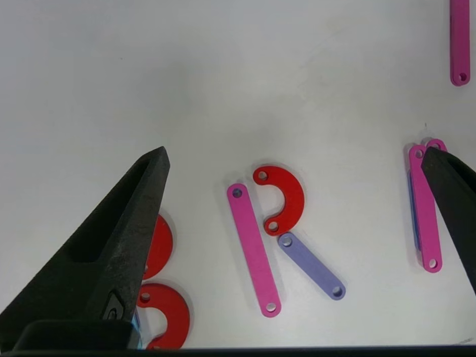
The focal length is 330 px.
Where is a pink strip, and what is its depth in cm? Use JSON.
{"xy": [265, 289], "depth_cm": 31.1}
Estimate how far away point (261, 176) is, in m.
0.327
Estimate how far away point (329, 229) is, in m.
0.330
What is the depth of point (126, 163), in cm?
31.4
